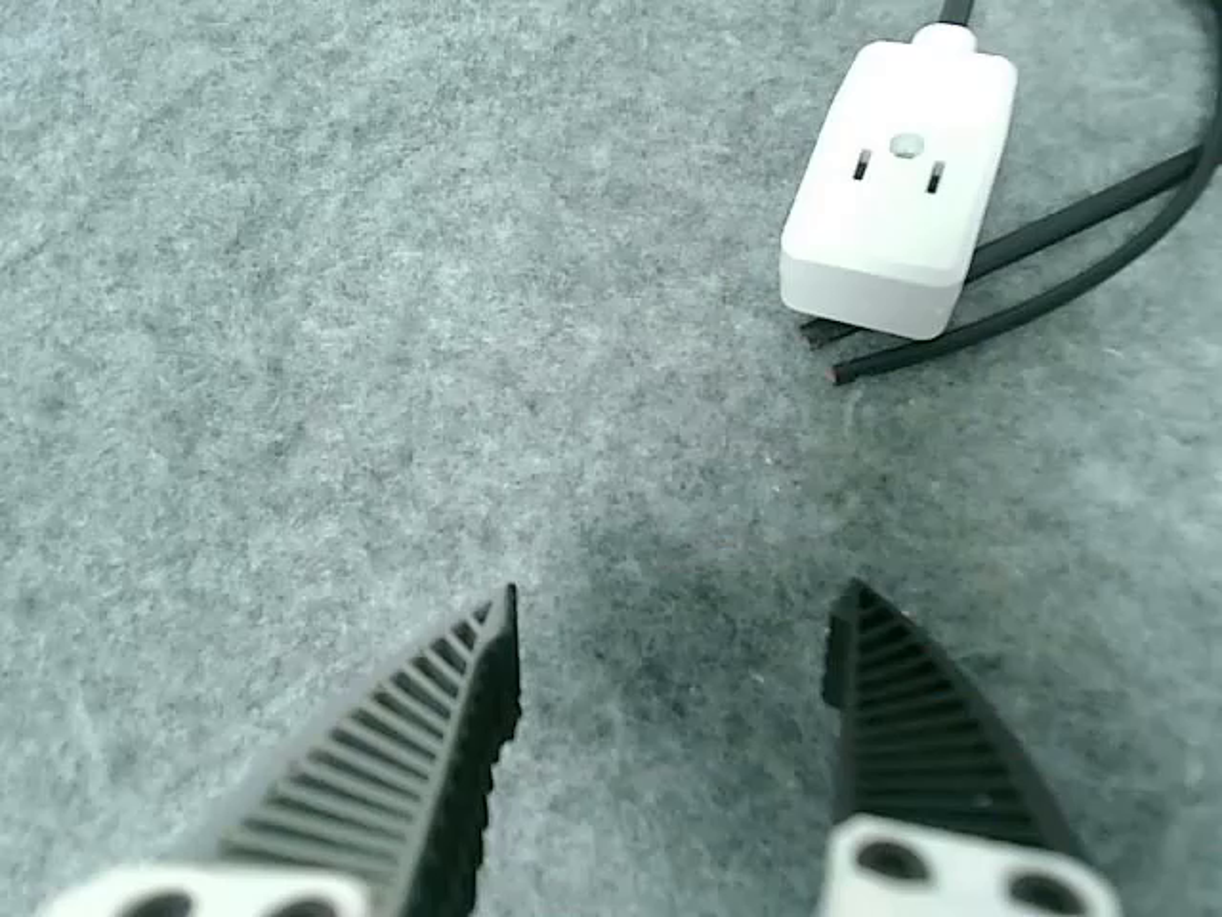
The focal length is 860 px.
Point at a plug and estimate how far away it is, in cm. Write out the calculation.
Location: (884, 220)
Opposite edges: (816, 149), (986, 202)
Apparent span = sqrt((986 - 816)**2 + (202 - 149)**2) = 178 px
Actual span ~ 2.8 cm
Distance = focal length * actual span / apparent span = 860 * 2.8 / 178 = 13.5 cm
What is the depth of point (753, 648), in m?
0.146
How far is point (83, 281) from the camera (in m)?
0.188
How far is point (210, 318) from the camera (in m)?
0.180
